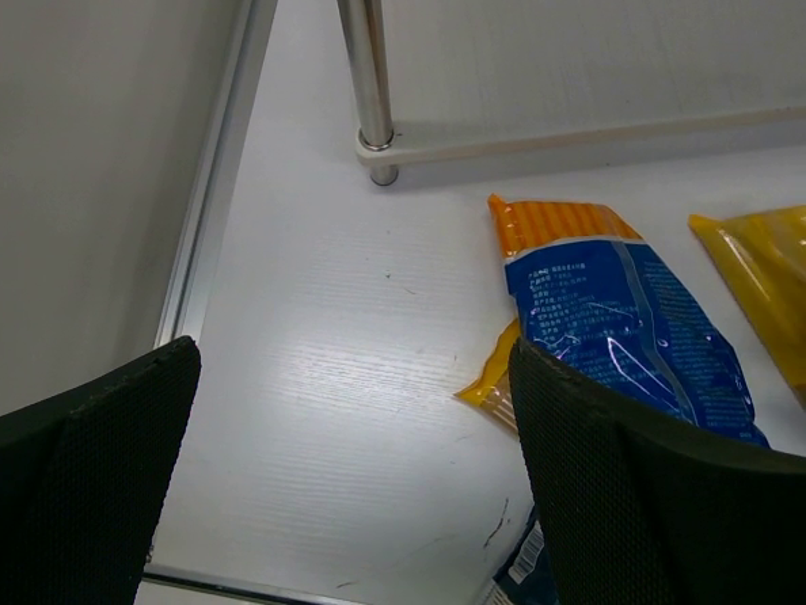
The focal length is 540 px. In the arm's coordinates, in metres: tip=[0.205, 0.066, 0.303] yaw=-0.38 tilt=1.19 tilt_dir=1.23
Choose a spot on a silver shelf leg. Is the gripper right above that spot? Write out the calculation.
Silver shelf leg: pixel (354, 21)
Going straight down, the gripper lands at: (395, 415)
Offset right in the picture ≈ -0.013 m
Offset up in the picture ≈ 0.203 m
Picture right, in the arm's axes = (cos(yaw), sin(yaw)) = (cos(-0.38), sin(-0.38)) = (0.929, -0.371)
Picture up, in the arm's axes = (-sin(yaw), cos(yaw)) = (0.371, 0.929)
Move = offset right * picture right + offset up * picture up = -0.013 * (0.929, -0.371) + 0.203 * (0.371, 0.929) = (0.063, 0.193) m
New position = tip + move = (0.205, 0.066) + (0.063, 0.193) = (0.268, 0.259) m
Length of the move = sqrt(0.063^2 + 0.193^2) = 0.203 m
Lined up (within 0.02 m)? 0.203 >= 0.02, so no
